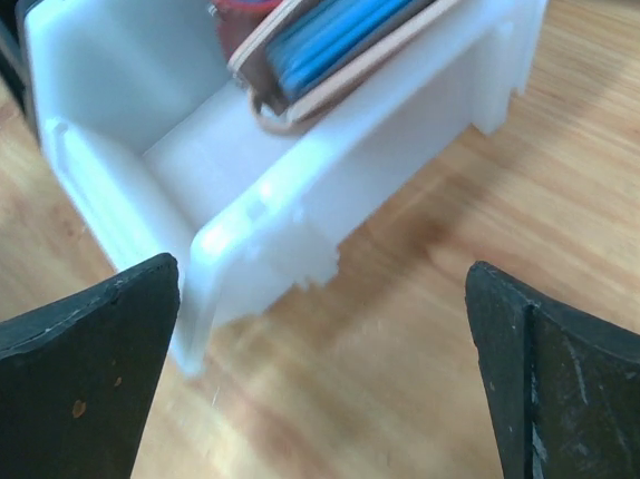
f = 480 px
Lateral offset direction of the white bin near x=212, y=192 relative to the TCP: left or right?
=> left
Is the white bin still farther away than 45 mm along the line the tool tip is pointing? Reply YES or NO.
=> YES
The distance from the gripper fingertips to the card holder near x=337, y=27 is what?
=> 71 mm
